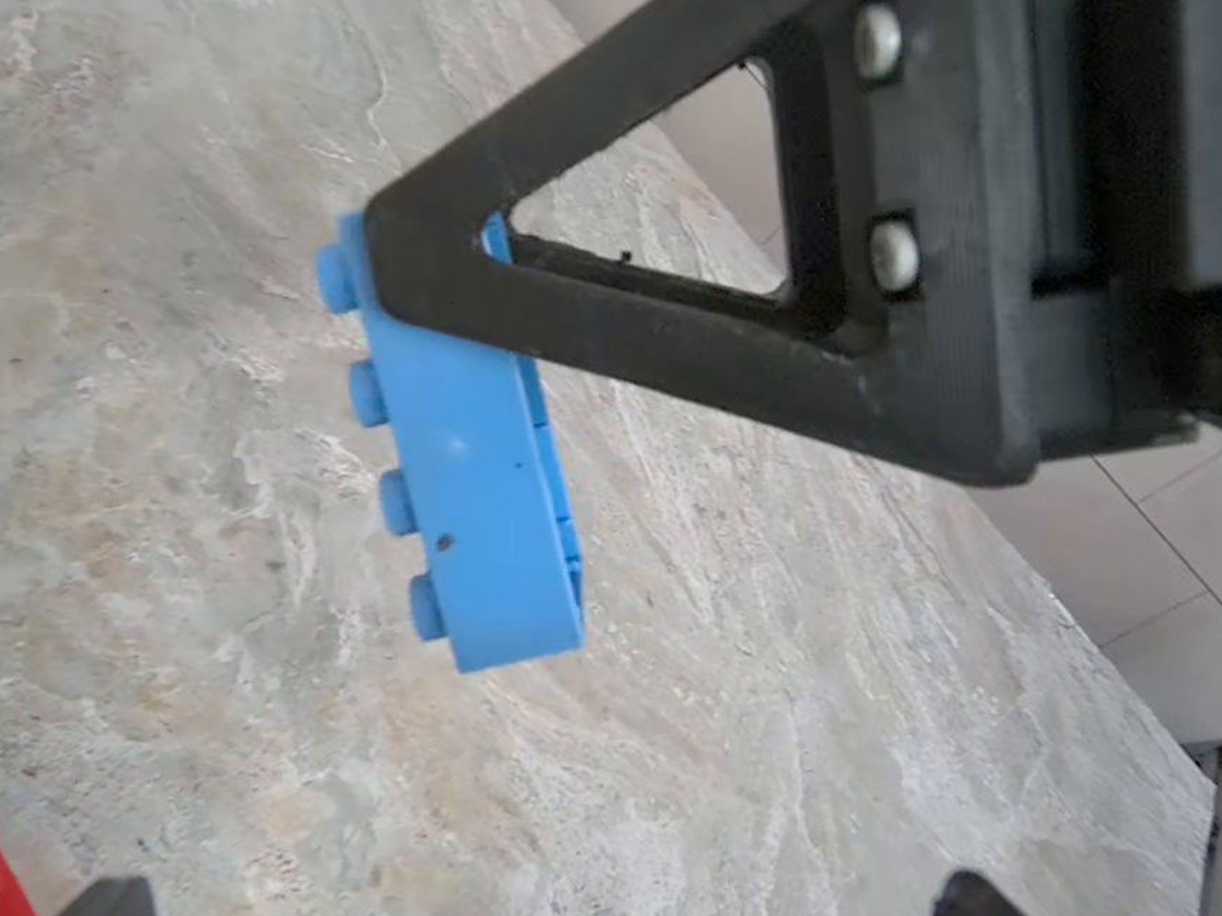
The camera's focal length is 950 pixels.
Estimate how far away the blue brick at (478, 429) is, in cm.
14.2
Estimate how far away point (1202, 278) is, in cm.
8.9
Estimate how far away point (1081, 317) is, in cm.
10.1
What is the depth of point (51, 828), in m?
0.233
